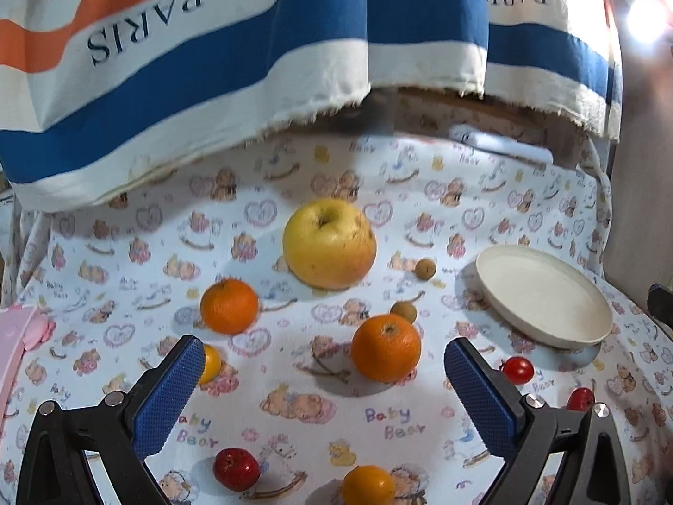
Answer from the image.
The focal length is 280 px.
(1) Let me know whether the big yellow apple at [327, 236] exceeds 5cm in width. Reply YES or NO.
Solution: YES
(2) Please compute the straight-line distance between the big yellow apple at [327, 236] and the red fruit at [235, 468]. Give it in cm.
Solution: 18.9cm
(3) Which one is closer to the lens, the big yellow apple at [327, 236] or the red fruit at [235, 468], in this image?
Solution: the red fruit
